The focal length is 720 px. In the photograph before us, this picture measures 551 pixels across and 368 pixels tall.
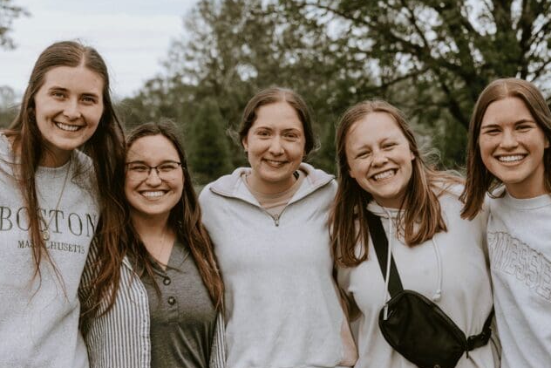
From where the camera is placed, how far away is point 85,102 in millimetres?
2900

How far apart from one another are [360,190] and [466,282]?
640mm

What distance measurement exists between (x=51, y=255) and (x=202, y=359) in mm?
826

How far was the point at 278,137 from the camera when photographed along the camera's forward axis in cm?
332

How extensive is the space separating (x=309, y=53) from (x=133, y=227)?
51.8 feet

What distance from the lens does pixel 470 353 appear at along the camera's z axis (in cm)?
302

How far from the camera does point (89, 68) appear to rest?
9.53 ft

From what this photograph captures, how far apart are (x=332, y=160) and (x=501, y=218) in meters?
24.2

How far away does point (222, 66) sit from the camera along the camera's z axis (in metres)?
32.2

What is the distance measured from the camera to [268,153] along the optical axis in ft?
10.9

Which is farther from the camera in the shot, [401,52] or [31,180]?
[401,52]

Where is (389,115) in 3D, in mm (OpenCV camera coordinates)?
(519, -312, 3295)

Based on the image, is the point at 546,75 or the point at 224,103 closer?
the point at 546,75

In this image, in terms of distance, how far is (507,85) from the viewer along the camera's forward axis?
9.59ft

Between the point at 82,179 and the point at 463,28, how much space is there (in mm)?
14743

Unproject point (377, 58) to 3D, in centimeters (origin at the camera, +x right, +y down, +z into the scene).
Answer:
(249, -306, 1766)

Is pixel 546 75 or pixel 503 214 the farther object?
pixel 546 75

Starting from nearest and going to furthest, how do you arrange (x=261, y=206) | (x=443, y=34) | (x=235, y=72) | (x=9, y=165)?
(x=9, y=165) < (x=261, y=206) < (x=443, y=34) < (x=235, y=72)

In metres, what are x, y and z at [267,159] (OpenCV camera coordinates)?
(-0.04, -0.11, 3.32)

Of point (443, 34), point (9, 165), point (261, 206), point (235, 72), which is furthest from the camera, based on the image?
point (235, 72)

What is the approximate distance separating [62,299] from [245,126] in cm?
119

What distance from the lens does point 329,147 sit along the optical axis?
29.5 meters

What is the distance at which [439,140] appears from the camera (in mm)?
26671
